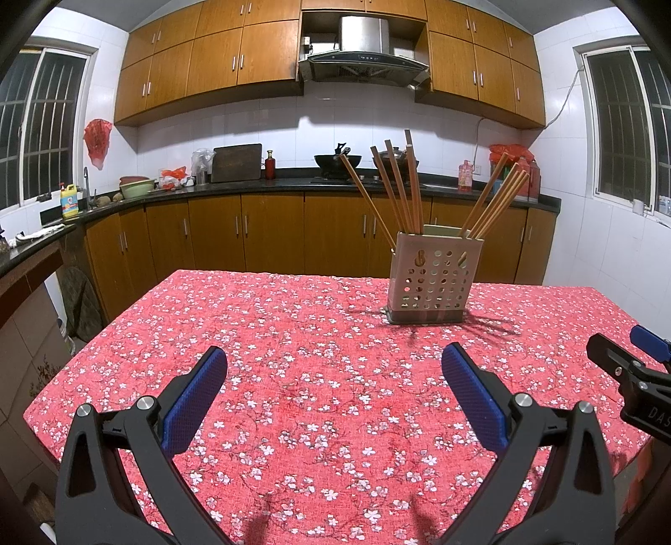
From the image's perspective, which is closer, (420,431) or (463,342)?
(420,431)

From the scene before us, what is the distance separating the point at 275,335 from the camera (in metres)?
0.349

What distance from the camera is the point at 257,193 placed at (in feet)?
4.585

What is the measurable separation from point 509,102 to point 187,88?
7.851 ft

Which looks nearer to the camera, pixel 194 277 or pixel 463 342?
pixel 463 342

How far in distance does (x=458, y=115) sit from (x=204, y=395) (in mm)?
2383

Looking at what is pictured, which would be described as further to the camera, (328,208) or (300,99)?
(300,99)

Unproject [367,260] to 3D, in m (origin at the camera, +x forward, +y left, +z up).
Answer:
(1.560, -0.200, 0.073)

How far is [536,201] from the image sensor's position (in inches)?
63.73

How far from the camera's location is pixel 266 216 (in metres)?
1.449

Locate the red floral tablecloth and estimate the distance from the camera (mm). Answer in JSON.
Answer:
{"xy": [294, 336], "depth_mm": 351}

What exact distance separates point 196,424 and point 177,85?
2145mm

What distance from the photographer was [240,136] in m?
1.765

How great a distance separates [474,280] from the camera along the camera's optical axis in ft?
5.354

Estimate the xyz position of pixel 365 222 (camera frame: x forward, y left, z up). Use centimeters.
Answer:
(147.8, -17.7, 28.9)

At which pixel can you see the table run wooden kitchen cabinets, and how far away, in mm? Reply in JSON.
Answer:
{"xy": [273, 231], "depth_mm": 1481}

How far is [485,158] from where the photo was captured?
72.12 inches

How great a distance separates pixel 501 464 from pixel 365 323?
0.347 metres

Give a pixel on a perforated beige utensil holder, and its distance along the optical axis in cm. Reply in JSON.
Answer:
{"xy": [432, 279], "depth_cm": 35.9}

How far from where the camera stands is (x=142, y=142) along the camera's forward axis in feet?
5.554
